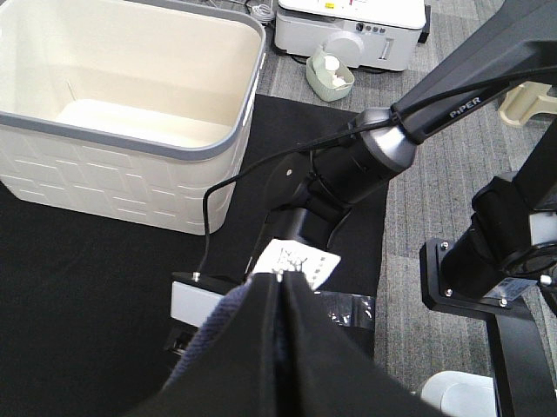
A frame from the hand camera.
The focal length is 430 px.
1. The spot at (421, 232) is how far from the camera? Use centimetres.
146.6 cm
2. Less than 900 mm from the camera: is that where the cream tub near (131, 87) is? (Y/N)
Y
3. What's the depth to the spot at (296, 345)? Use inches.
3.2 in
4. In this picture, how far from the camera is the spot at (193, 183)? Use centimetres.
48.9 cm
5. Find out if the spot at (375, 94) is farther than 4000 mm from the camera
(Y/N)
N
